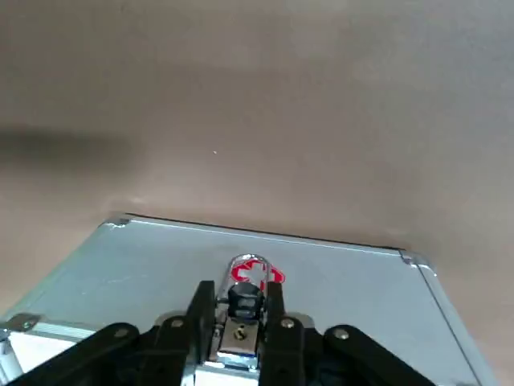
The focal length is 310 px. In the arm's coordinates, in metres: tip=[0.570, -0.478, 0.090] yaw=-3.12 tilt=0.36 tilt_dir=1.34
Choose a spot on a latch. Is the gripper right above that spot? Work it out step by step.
Latch: at (242, 299)
Spot straight below the gripper: (241, 298)
Offset right in the picture ≈ 0.002 m
Offset up in the picture ≈ 0.009 m
Picture right, in the arm's axes = (cos(yaw), sin(yaw)) = (cos(-3.12), sin(-3.12)) = (-1.000, -0.022)
Picture up, in the arm's axes = (-sin(yaw), cos(yaw)) = (0.022, -1.000)
Move = offset right * picture right + offset up * picture up = 0.002 * (-1.000, -0.022) + 0.009 * (0.022, -1.000) = (-0.002, -0.009) m
Target = tip + move = (0.570, -0.478) + (-0.002, -0.009) = (0.568, -0.487) m
Length of the move = sqrt((-0.002)^2 + (-0.009)^2) = 0.009 m
Lined up (within 0.02 m)? 0.009 < 0.02, so yes
